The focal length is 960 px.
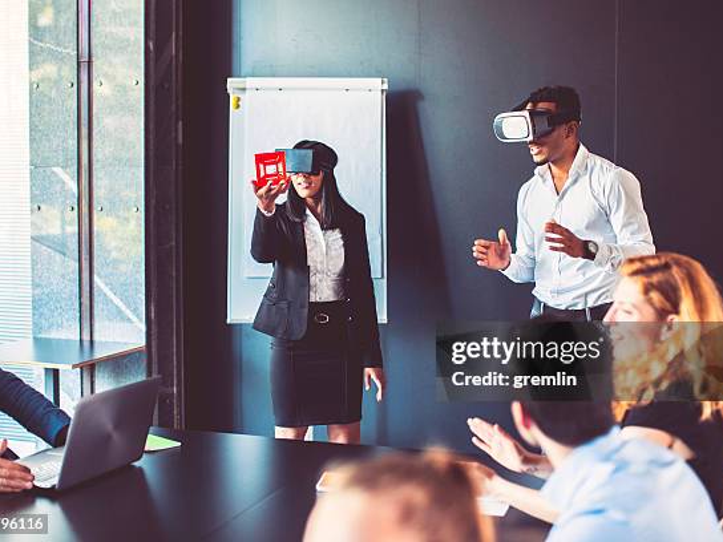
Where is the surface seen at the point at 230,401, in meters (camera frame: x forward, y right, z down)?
(5.21, -0.71, 0.71)

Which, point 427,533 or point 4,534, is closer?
point 427,533

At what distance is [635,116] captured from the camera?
175 inches

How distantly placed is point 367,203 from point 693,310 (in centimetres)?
290

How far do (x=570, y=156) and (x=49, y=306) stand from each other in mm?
2794

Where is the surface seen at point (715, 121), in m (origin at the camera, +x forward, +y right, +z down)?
(4.35, 1.60, -0.68)

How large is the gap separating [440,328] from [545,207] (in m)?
0.89

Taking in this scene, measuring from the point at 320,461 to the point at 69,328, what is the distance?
8.89 feet

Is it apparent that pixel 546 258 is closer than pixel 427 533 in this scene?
No

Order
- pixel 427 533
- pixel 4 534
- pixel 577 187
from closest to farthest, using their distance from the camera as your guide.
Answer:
pixel 427 533 < pixel 4 534 < pixel 577 187

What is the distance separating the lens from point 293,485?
98.7 inches

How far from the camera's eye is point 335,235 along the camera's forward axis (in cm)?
433

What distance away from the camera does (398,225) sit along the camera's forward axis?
4894 millimetres

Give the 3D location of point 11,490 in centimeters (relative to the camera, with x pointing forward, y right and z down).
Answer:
(243, -89, 56)

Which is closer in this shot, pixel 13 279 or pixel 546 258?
pixel 546 258

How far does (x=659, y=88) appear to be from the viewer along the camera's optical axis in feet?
14.5

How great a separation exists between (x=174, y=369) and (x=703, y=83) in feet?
9.63

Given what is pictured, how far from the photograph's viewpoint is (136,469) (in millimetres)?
2651

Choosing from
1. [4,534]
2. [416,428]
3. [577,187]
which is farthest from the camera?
[416,428]

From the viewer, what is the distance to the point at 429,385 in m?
4.93

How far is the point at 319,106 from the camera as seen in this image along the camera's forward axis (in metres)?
4.72

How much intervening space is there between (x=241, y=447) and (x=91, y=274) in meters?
2.41

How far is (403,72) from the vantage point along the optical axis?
4808 millimetres
